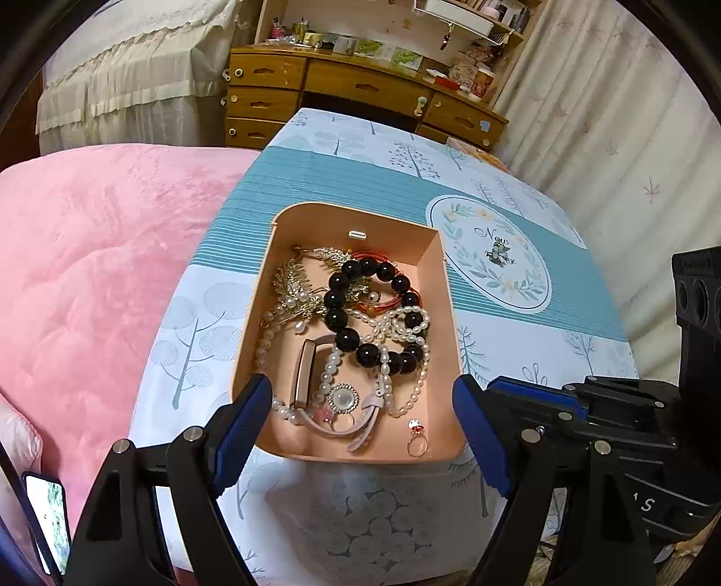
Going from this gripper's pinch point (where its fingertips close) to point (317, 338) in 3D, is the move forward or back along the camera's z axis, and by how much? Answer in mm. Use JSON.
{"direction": "forward", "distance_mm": 38}

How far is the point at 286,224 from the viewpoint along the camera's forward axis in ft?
0.66

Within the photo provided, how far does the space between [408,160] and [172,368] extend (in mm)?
424

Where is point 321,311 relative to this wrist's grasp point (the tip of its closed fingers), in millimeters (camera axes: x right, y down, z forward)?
(-26, -31, 65)

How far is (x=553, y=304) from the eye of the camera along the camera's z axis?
301 mm

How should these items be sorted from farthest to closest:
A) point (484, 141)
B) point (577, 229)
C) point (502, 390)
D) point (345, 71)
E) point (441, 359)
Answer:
point (484, 141) → point (345, 71) → point (577, 229) → point (441, 359) → point (502, 390)

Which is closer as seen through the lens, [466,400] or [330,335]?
[466,400]

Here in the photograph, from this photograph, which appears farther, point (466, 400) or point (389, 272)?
point (389, 272)

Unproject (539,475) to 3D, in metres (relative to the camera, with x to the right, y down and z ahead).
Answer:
(0.048, 0.045, 0.052)

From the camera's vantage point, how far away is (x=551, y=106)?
63.6 centimetres

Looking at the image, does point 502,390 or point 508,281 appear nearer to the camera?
point 502,390

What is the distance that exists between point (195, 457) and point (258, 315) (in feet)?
0.37

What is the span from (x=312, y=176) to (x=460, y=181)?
0.842 feet

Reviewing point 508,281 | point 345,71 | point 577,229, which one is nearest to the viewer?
point 508,281

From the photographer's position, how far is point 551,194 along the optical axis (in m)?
0.66

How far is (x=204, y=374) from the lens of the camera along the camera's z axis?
160mm

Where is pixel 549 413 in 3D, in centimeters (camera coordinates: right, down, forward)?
(8.6, 4.9, 9.7)

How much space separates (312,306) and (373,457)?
0.361 ft

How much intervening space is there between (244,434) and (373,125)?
0.55m

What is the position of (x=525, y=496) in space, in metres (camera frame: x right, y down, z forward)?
(0.041, 0.047, 0.047)

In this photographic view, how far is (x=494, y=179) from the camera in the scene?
477 millimetres

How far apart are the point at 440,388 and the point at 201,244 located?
0.750ft

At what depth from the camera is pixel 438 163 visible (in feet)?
1.41

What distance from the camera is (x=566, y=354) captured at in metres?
0.26

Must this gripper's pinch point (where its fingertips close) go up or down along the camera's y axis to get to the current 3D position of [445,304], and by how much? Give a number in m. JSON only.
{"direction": "up", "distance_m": 0.036}

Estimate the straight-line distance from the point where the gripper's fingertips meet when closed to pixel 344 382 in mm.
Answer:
55

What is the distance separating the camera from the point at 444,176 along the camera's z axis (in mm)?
405
